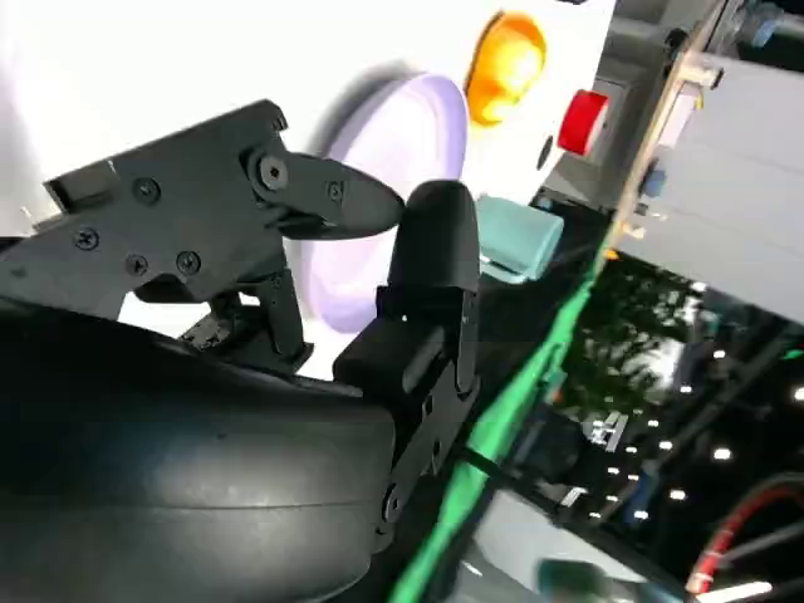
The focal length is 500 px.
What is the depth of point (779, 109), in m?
1.814
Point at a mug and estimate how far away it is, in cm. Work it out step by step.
Position in the image: (519, 245)
Edges: (499, 280), (521, 205)
Span in pixels = sqrt((521 - 499)^2 + (280 - 205)^2) = 78 px
Physical span: about 9.0 cm
Distance = focal length * physical span / span in pixels = 500 * 9.0 / 78 = 57.7 cm
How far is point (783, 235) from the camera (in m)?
2.124
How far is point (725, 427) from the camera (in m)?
3.776
